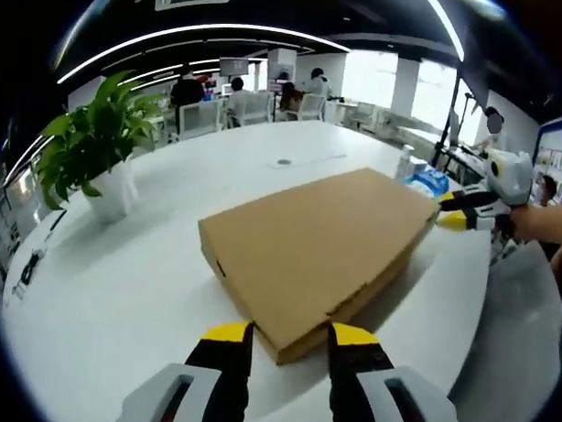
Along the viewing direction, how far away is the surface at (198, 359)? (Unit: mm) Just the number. 58
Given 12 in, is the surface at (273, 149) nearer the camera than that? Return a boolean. False
